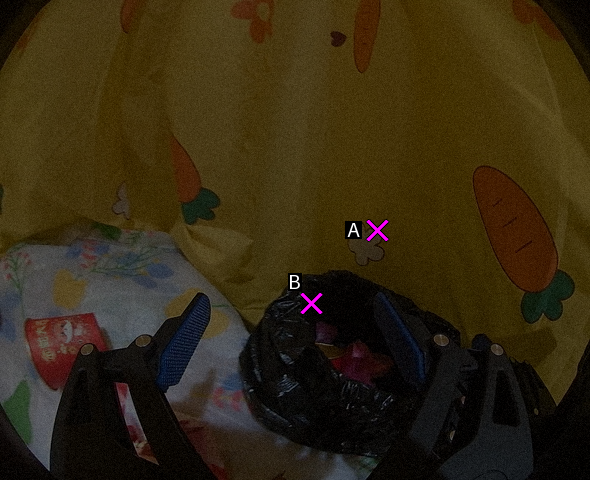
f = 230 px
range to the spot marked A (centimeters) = 28.7
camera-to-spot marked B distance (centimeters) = 26.5
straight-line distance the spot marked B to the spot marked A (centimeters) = 13.1
